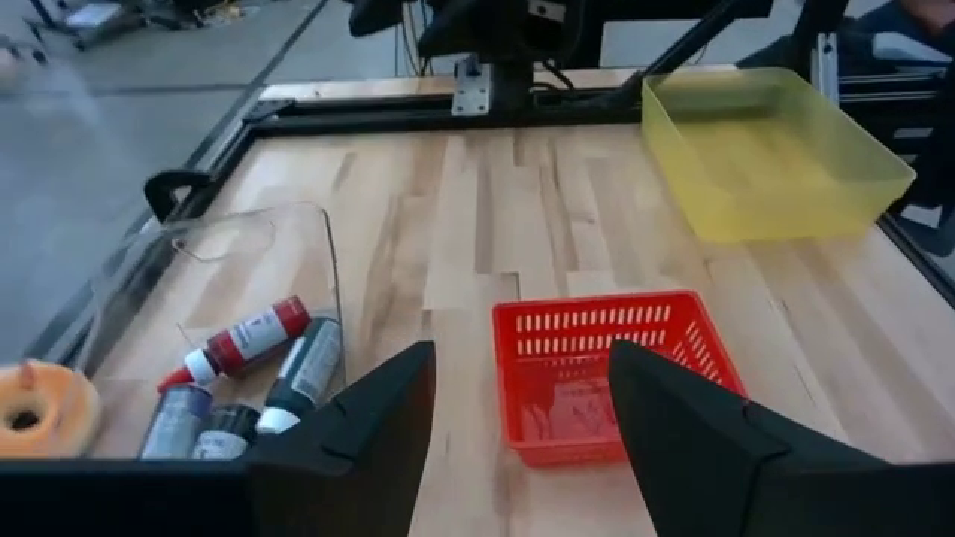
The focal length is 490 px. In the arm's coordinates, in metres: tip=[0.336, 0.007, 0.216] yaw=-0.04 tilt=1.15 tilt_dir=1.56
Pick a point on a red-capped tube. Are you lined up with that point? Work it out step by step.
Red-capped tube: pixel (240, 343)
Going straight down, the gripper lands: below the image
Offset right in the image ~ -0.210 m
Offset up in the image ~ 0.163 m
Image right, in the arm's axes = (cos(yaw), sin(yaw)) = (cos(-0.04), sin(-0.04)) = (0.999, -0.040)
Image up, in the arm's axes = (-sin(yaw), cos(yaw)) = (0.040, 0.999)
Move = offset right * image right + offset up * image up = -0.210 * (0.999, -0.040) + 0.163 * (0.040, 0.999) = (-0.203, 0.171) m
Goal = tip + move = (0.336, 0.007) + (-0.203, 0.171) = (0.133, 0.178) m
Distance to move = sqrt((-0.203)**2 + 0.171**2) = 0.265 m
Lined up (within 0.02 m)? 0.265 >= 0.02, so no
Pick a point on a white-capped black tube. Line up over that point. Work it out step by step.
White-capped black tube: pixel (314, 358)
Going straight down, the gripper lands: below the image
Offset right in the image ~ -0.148 m
Offset up in the image ~ 0.147 m
Image right, in the arm's axes = (cos(yaw), sin(yaw)) = (cos(-0.04), sin(-0.04)) = (0.999, -0.040)
Image up, in the arm's axes = (-sin(yaw), cos(yaw)) = (0.040, 0.999)
Move = offset right * image right + offset up * image up = -0.148 * (0.999, -0.040) + 0.147 * (0.040, 0.999) = (-0.142, 0.153) m
Goal = tip + move = (0.336, 0.007) + (-0.142, 0.153) = (0.194, 0.160) m
Distance to move = sqrt((-0.142)**2 + 0.153**2) = 0.209 m
Lined up before the move (within 0.02 m)? 0.209 >= 0.02, so no
